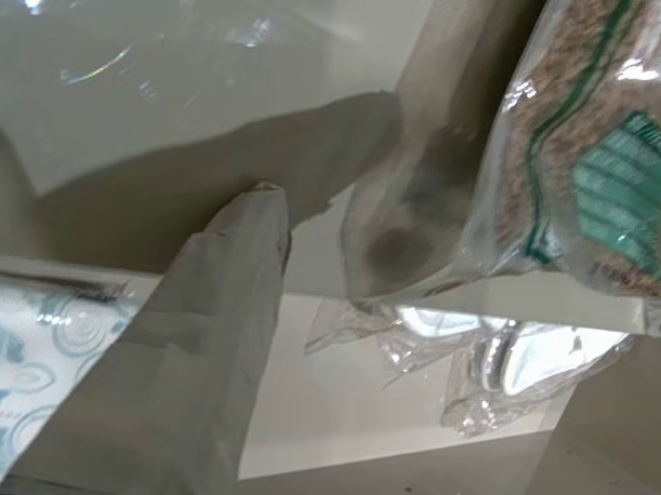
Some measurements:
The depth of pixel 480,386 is 66.4 centimeters.
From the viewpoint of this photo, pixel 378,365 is 54.5 centimeters away.
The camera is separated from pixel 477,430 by 70.1 centimeters.
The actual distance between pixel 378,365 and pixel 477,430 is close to 21.3 centimeters.
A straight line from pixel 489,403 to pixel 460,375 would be 8.5 centimeters long.
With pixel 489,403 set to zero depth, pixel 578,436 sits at 17.0 centimeters.
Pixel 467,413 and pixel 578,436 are 27.2 centimeters apart.
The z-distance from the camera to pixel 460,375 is 63.1 centimeters.
